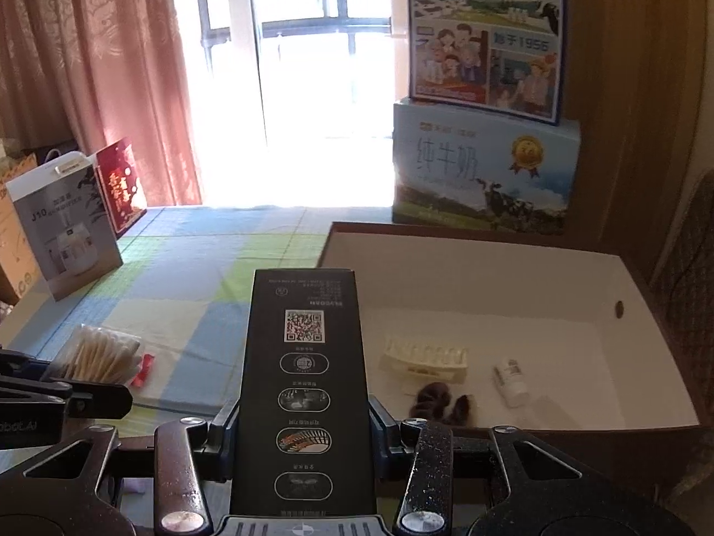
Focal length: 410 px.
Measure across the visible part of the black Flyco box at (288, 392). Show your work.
Physical size ≈ 3.8 cm
Edge pixels: (241, 393), (366, 392)
Size in the image = √((366 - 241)² + (393 - 392)²) = 125 px
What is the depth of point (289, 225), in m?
0.690
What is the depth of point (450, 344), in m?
0.445
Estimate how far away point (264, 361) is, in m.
0.130
